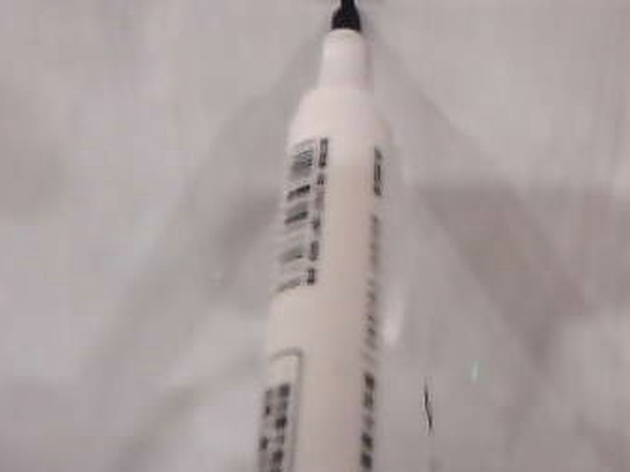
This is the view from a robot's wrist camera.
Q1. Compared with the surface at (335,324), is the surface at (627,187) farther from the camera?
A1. Yes.

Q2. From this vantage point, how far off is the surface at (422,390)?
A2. About 17.1 centimeters.

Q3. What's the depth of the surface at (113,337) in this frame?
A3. About 18.2 centimeters.

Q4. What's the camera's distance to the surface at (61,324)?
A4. About 18.4 centimeters.

